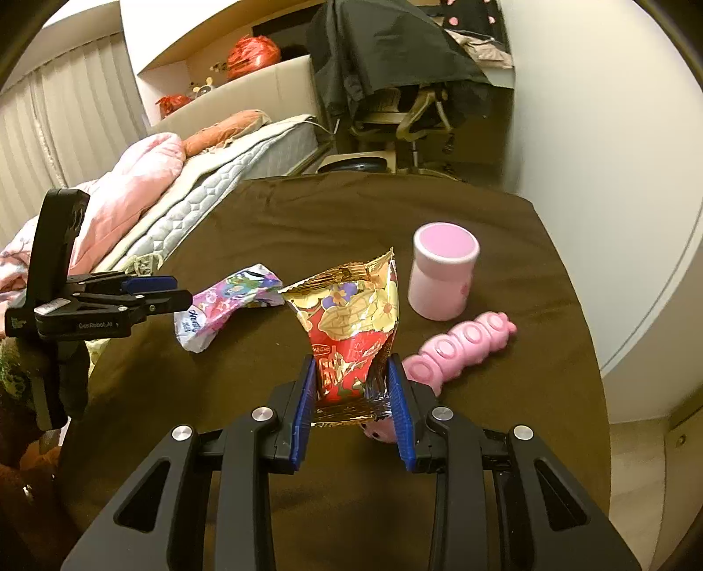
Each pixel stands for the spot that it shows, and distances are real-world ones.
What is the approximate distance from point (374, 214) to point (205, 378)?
26.6cm

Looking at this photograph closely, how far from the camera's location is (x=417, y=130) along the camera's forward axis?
93.5 centimetres

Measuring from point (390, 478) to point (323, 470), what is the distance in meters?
0.04

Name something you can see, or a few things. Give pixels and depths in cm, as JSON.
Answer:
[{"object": "draped chair", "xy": [396, 75], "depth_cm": 69.1}, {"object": "pack", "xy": [229, 303], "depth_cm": 22.8}, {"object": "pink bumpy toy", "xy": [462, 347], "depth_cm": 17.6}, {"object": "bed", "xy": [145, 198], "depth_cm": 55.1}, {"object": "pink cup", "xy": [442, 277], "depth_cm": 19.0}]

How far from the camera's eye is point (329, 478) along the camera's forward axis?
14.4 cm

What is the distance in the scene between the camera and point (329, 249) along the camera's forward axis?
0.30 metres

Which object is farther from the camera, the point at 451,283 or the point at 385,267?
the point at 451,283

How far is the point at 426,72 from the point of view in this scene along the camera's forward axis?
26.10 inches

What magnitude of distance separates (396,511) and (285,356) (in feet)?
0.47

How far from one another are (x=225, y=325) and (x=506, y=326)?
0.25 m

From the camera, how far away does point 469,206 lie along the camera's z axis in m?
0.33

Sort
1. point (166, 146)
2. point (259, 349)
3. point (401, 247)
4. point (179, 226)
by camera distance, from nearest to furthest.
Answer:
point (259, 349)
point (401, 247)
point (179, 226)
point (166, 146)

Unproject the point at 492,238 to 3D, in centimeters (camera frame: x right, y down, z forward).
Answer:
(16.6, -6.7, 28.7)

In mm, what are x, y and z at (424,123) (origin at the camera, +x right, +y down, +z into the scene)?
(292, -695, 914)

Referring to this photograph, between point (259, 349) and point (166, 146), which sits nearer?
point (259, 349)

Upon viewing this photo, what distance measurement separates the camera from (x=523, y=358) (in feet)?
0.61

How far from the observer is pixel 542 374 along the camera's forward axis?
17.2 cm

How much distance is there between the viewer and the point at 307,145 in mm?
1086
